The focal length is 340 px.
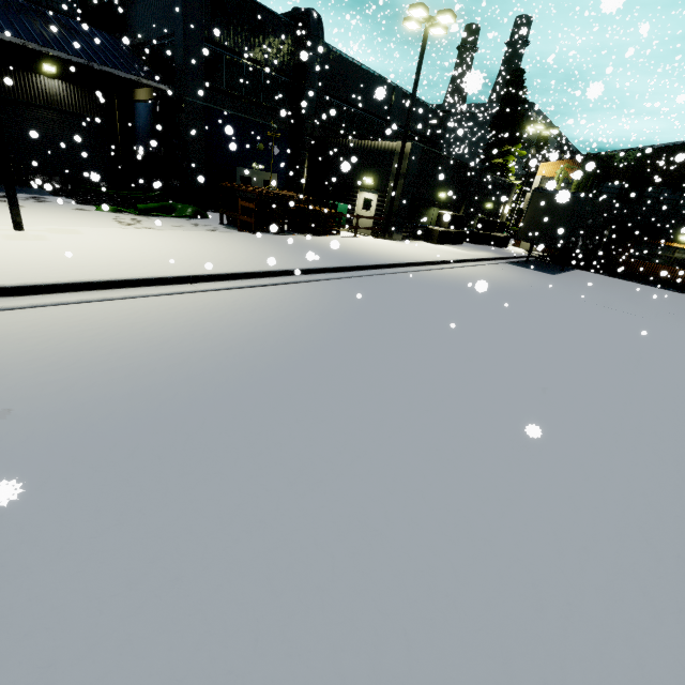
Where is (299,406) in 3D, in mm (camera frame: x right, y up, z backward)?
(-520, -763, -4105)

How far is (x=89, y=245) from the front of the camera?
824 cm

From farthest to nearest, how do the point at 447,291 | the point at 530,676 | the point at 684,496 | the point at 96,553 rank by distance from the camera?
1. the point at 447,291
2. the point at 684,496
3. the point at 96,553
4. the point at 530,676

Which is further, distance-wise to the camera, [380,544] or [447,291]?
[447,291]

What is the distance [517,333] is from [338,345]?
4820mm

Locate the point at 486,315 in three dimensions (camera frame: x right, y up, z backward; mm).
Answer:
(3891, 738, -9258)

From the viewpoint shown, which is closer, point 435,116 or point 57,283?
point 57,283

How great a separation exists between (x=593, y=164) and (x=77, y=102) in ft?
84.5

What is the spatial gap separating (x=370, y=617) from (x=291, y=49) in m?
25.4

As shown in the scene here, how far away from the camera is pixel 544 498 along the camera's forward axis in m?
3.37

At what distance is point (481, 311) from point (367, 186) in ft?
45.1

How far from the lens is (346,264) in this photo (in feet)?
36.0

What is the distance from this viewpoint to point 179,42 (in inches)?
625

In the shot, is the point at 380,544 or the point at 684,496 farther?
the point at 684,496

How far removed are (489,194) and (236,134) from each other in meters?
19.2

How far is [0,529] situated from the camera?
2305 mm

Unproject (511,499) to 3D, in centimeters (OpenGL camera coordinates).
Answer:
(161, -150, -328)

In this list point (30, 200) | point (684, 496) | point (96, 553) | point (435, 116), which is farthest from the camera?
point (435, 116)

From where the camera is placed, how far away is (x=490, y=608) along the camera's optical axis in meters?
2.34

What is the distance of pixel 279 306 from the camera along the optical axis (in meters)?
7.23

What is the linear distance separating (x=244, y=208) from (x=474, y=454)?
1455 centimetres

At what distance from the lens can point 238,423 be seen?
3.65m

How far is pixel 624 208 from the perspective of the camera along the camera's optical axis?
27984 mm
